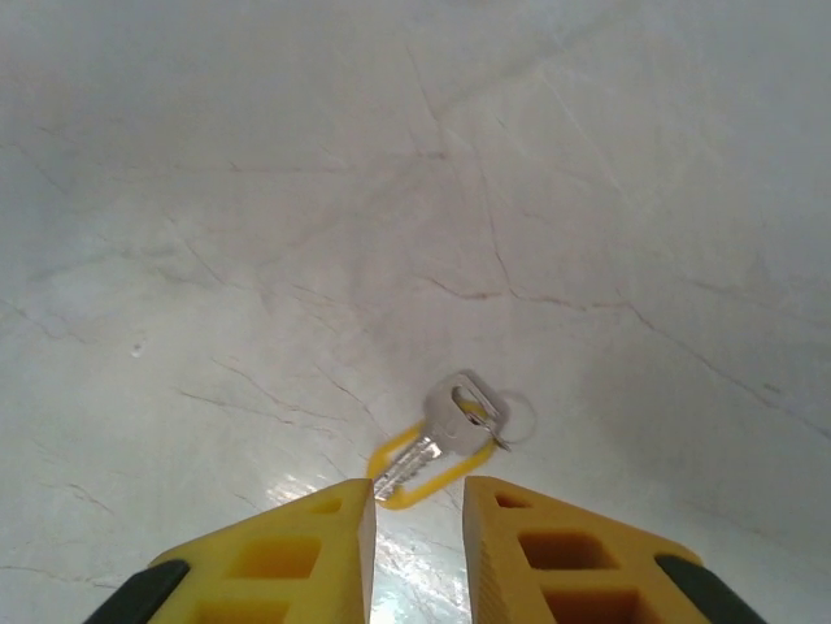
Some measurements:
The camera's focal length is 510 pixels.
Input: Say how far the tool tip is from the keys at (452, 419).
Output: 7.8 centimetres.
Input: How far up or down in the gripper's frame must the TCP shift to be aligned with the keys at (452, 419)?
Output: 3.4 centimetres down.
